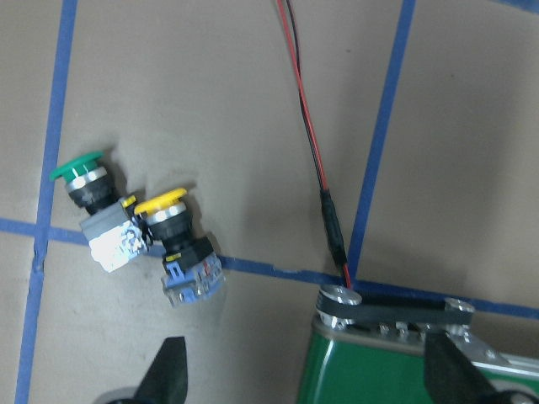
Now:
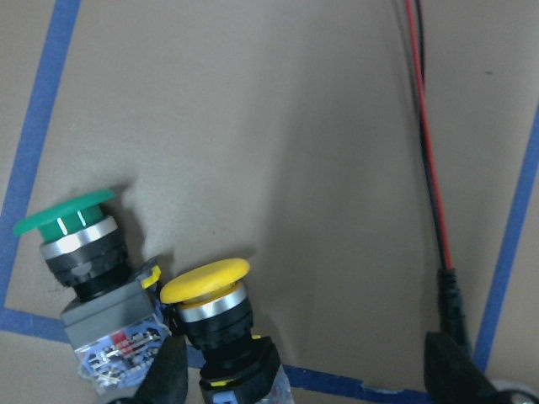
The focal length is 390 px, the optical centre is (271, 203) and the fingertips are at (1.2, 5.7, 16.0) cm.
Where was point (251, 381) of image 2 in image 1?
[187, 256]
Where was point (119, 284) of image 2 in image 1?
[109, 204]
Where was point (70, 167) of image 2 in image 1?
[78, 139]
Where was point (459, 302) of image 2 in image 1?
[332, 210]
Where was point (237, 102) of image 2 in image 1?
[174, 88]
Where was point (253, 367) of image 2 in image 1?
[188, 248]
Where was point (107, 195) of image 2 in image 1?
[98, 154]
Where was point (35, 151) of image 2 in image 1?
[57, 131]
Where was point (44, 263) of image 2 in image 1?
[68, 196]
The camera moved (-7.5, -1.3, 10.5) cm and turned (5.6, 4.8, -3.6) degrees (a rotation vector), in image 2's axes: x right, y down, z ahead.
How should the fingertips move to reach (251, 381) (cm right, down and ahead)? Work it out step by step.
In image 1: (187, 256)
Lens distortion: small
With the camera's turn undone = (187, 256) rotated by (-5.6, -4.8, 3.6) degrees = (146, 290)
Disparity in x = 146 − 251 = -105 px
Pixels from centre = 146 − 271 = -125 px
Depth = (focal length × move right − pixels from centre × move ahead) / disparity = (390 × (-7.5) − (-125) × 10.5) / (-105) = (-2925 − (-1312.5)) / (-105) = -1612.5 / (-105) = 15.4 cm
Right of the camera = (x − centre x) × depth / focal length = (251 − 271) × 15.4 / 390 = -0.8 cm
Down from the camera = (y − centre y) × depth / focal length = (381 − 203) × 15.4 / 390 = 7.0 cm
Offset = (right, down, depth) − fingertips = (-0.8, 7.0, 15.4) − (1.2, 5.7, 16.0) = (-2.0, 1.3, -0.6) cm
Between the fingers? maybe
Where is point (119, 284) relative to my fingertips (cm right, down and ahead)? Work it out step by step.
In image 1: (109, 204)
Lens distortion: small
With the camera's turn undone = (109, 204) rotated by (-5.6, -4.8, 3.6) degrees = (68, 231)
Disparity in y = 231 − 284 = -53 px
Pixels from centre = 231 − 203 = 28 px
Depth = (focal length × move down − pixels from centre × move ahead) / disparity = (390 × (-1.3) − 28 × 10.5) / (-53) = (-507 − 294) / (-53) = -801 / (-53) = 15.1 cm
Right of the camera = (x − centre x) × depth / focal length = (119 − 271) × 15.1 / 390 = -5.9 cm
Down from the camera = (y − centre y) × depth / focal length = (284 − 203) × 15.1 / 390 = 3.1 cm
Offset = (right, down, depth) − fingertips = (-5.9, 3.1, 15.1) − (1.2, 5.7, 16.0) = (-7.1, -2.6, -0.9) cm
Between the fingers? no
